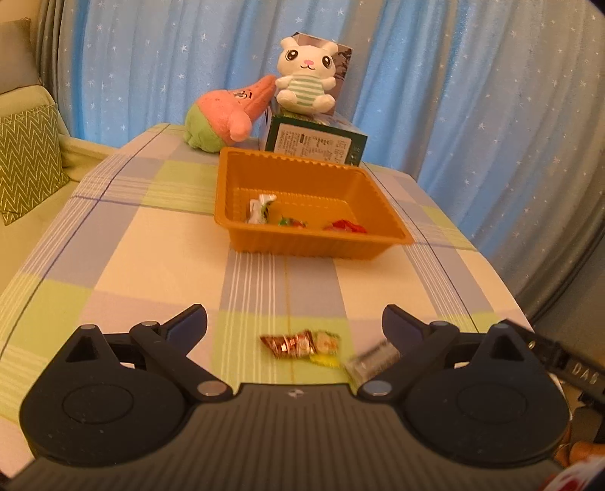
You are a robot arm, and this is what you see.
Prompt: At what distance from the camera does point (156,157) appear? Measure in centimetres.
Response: 51.5 centimetres.

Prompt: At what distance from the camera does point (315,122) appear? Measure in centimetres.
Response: 52.0 centimetres.

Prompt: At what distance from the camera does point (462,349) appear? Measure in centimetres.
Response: 8.0 centimetres.

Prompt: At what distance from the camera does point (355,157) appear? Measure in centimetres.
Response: 57.4 centimetres.

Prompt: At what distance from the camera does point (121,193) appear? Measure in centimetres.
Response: 39.4 centimetres.

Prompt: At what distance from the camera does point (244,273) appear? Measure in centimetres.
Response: 33.6 centimetres.

